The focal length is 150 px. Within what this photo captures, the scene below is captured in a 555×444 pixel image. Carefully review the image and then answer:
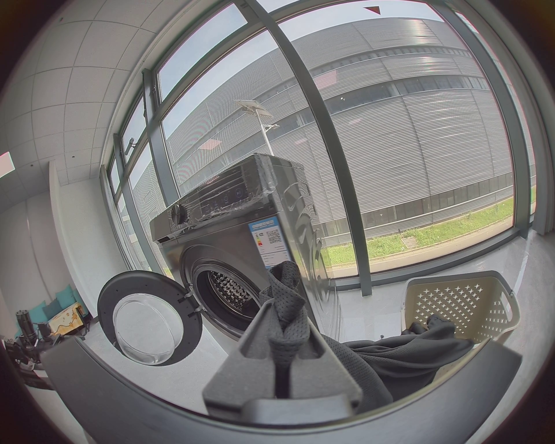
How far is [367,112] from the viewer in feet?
2.038

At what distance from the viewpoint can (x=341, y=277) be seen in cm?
90.7

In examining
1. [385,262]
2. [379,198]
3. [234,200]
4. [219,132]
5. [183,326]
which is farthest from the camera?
[219,132]

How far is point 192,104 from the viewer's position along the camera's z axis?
1048mm

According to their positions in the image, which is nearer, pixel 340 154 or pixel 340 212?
pixel 340 154

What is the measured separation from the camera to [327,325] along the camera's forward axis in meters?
0.411

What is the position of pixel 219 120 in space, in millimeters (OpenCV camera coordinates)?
(-460, -801, 1005)

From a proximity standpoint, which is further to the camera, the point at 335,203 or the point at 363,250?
the point at 335,203

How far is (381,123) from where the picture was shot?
613mm

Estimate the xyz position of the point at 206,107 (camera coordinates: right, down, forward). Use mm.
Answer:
(-611, -971, 1013)

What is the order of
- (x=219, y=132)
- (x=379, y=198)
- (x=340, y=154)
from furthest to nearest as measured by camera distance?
(x=219, y=132) > (x=379, y=198) > (x=340, y=154)

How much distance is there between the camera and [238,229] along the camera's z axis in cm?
32.2

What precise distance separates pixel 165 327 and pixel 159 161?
151.5 cm

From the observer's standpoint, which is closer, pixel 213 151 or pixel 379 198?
pixel 379 198

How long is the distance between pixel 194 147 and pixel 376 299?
1818mm

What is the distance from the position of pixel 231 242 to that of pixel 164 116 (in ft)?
6.190

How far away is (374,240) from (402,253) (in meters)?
0.226

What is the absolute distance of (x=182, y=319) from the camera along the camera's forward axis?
47.7cm

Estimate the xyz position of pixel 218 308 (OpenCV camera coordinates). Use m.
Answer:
(-0.251, 0.366, 0.550)

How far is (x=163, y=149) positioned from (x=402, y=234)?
2207 mm

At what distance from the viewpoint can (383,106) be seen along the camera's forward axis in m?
0.570

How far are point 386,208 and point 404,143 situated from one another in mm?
383

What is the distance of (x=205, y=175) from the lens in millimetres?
1190
